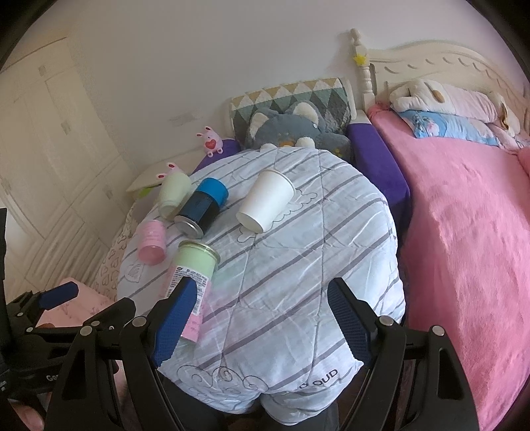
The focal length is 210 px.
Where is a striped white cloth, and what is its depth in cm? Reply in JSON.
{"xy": [271, 343], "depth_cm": 20.4}
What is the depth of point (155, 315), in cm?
7.9
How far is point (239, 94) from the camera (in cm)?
112.5
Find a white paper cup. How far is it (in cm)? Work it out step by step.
Pixel: (269, 195)
Edges: (249, 191), (282, 211)
Size in the image = sqrt((282 - 249)^2 + (211 - 191)^2) = 39 px
True size ≈ 6.1 cm
Depth = focal length * true size / size in the image = 210 * 6.1 / 39 = 32.8 cm
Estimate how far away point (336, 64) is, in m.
0.828
